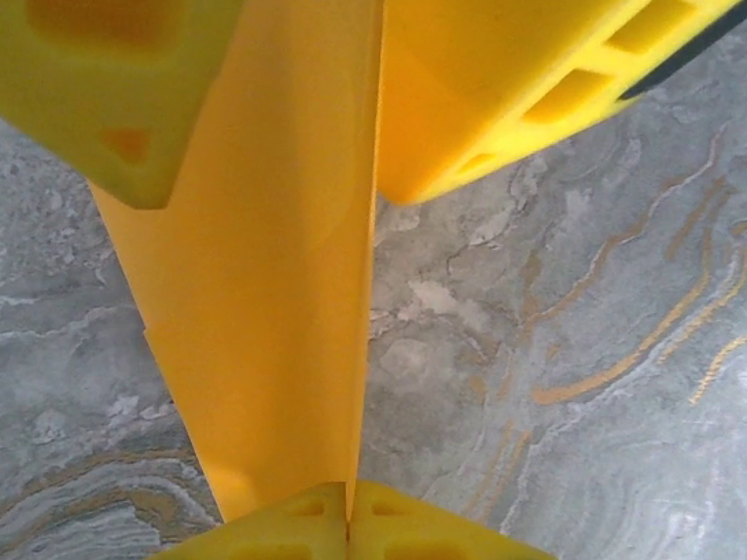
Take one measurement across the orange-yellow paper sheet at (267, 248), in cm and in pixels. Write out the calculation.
Physical span ≈ 5.5 cm
Edge pixels: (115, 242), (371, 253)
Span in pixels = √((371 − 115)² + (253 − 242)²) = 256 px
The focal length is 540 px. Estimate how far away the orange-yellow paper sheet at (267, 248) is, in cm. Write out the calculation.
Depth = focal length × physical span ÷ span in pixels = 540 × 5.5 ÷ 256 = 11.6 cm
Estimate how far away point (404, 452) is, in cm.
10.2
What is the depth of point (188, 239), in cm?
11.2
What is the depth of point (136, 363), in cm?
10.8
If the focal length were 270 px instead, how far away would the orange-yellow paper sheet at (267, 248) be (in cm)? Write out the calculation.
Depth = focal length × physical span ÷ span in pixels = 270 × 5.5 ÷ 256 = 5.8 cm
